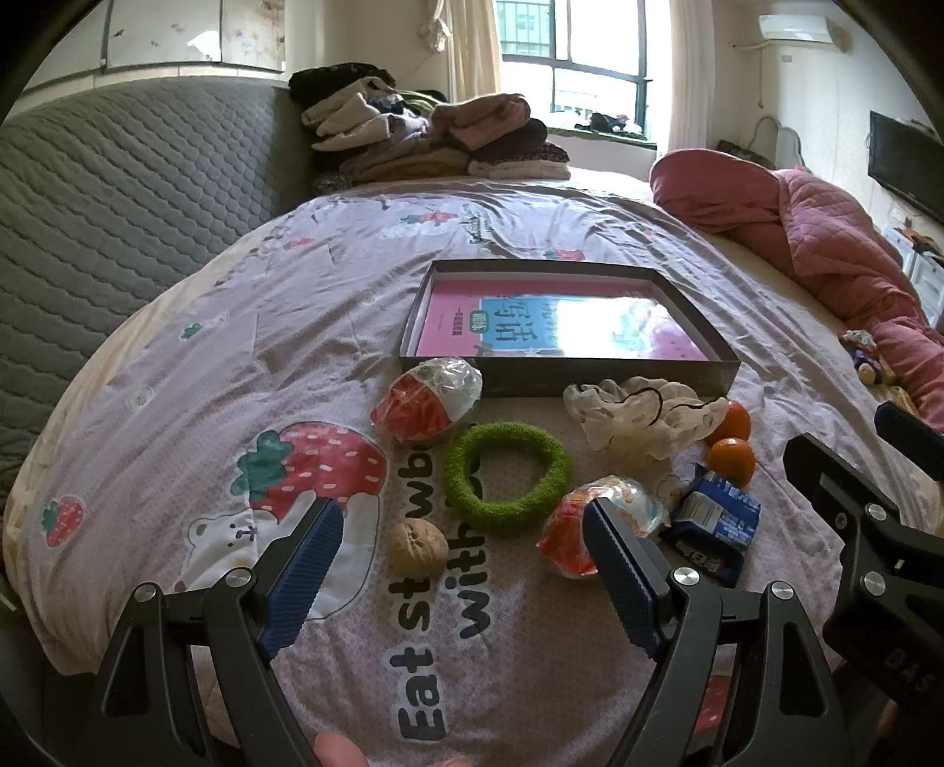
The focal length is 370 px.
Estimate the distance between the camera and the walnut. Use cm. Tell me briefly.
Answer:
Roughly 17.1 cm from the viewpoint.
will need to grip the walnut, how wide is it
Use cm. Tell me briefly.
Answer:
3.1 cm
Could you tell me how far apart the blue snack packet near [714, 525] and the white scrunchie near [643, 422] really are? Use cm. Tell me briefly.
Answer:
~7.7 cm
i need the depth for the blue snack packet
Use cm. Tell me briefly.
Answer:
Roughly 16.6 cm from the viewpoint.
